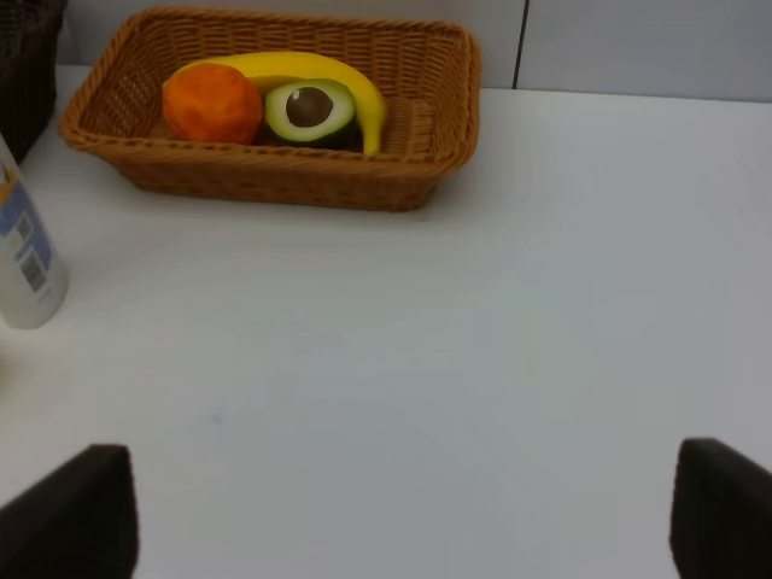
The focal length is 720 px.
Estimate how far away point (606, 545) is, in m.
0.38
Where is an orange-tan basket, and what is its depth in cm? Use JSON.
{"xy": [291, 186], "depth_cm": 53.6}
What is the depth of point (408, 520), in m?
0.39
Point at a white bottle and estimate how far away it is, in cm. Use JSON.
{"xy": [24, 253], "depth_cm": 45.0}
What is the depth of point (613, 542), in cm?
38.5
